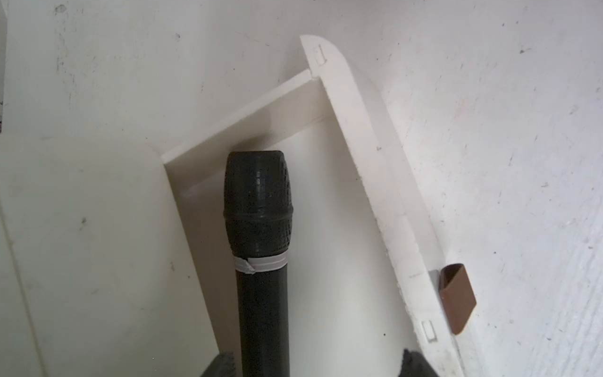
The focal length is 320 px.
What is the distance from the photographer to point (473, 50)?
0.599ft

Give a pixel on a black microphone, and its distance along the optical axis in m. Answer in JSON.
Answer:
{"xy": [259, 301], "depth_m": 0.201}

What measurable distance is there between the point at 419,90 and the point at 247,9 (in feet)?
0.475

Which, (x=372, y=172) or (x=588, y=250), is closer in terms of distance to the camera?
(x=372, y=172)

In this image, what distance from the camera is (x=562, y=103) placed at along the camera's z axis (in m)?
0.166

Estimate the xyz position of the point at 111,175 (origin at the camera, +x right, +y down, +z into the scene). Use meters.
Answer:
(-0.080, -0.005, 0.139)

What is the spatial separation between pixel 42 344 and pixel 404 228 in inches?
5.13

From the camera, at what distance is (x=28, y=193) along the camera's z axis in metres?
0.111

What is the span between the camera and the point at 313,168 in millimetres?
230

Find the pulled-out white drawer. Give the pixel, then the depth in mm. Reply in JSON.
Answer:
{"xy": [378, 185], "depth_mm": 137}

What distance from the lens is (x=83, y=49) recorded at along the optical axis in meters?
0.333

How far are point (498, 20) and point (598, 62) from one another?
0.055 metres

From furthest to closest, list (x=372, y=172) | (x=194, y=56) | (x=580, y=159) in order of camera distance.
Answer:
(x=194, y=56)
(x=580, y=159)
(x=372, y=172)

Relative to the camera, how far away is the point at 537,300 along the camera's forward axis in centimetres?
17.7

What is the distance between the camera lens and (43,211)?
0.372 ft

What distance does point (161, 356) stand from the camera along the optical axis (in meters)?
0.131

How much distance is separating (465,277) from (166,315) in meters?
0.146

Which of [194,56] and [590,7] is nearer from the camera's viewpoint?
[590,7]

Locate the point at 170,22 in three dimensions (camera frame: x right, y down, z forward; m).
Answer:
(-0.112, -0.134, 0.281)
